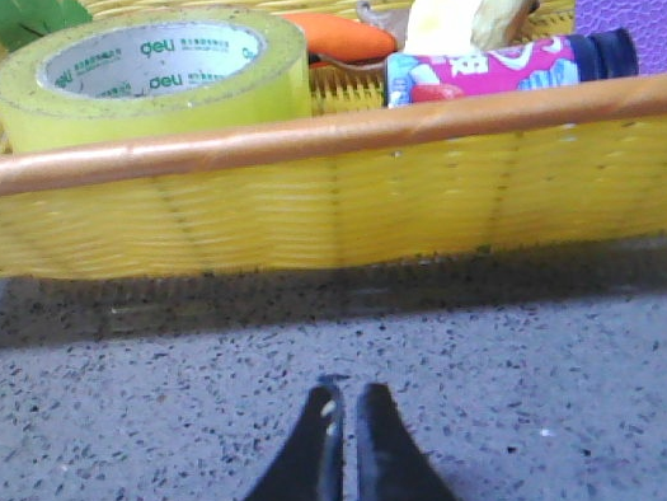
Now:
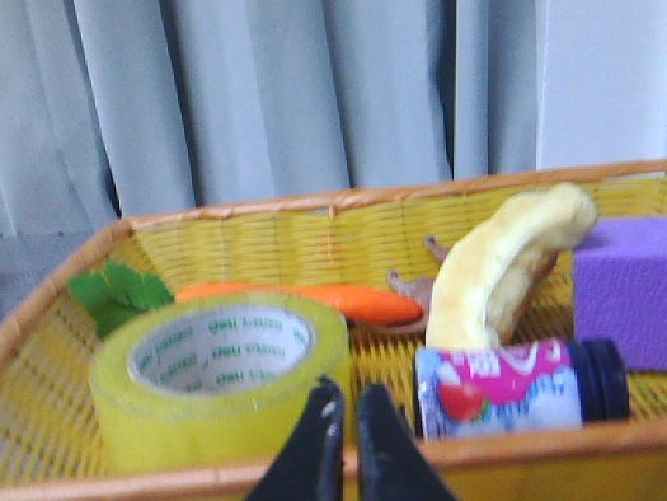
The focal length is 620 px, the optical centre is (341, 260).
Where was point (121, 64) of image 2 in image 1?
out of view
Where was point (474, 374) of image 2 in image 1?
[456, 72]
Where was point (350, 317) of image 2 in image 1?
[312, 47]
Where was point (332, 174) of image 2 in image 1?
out of view
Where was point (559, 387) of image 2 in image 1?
[557, 80]
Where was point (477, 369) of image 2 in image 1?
[460, 68]
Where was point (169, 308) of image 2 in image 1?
[90, 24]
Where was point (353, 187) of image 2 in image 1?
out of view
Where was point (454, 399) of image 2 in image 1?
[431, 97]
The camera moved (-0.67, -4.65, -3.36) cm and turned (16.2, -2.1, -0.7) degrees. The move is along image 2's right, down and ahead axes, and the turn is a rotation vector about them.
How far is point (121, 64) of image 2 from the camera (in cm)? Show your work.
Same point in image 1: out of view, so can't triangulate
Depth ≈ 58.0 cm
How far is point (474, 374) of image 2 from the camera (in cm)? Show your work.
Same point in image 1: (456, 72)
Lens distortion: small
Corrected for the turn = (456, 72) rotated by (-16.2, 2.1, 0.7) degrees = (476, 254)
Parallax in y = 254 - 374 = -120 px
Pixels from centre = 254 - 260 = -6 px
Depth = (focal length × move down - pixels from centre × move ahead) / parallax = (620 × (-4.65) - (-6) × (-3.36)) / (-120) = (-2883 - 20.16) / (-120) = -2903.16 / (-120) = 24.2 cm
